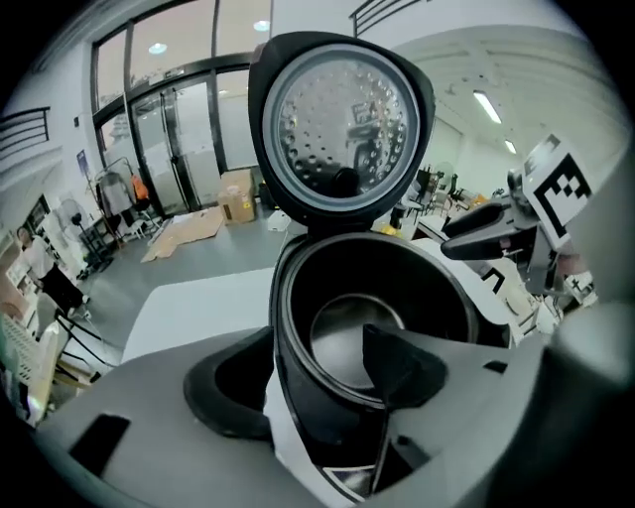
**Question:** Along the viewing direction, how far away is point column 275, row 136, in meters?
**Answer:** Somewhere near 0.149 meters.

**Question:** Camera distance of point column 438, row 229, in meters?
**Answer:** 1.204 meters, roughly.

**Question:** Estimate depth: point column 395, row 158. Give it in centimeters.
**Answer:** That's 20.8 centimeters.

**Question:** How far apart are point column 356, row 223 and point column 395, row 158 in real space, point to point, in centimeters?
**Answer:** ~13.1 centimeters

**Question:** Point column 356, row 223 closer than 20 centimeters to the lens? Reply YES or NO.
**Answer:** NO

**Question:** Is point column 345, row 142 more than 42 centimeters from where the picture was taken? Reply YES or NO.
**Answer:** NO

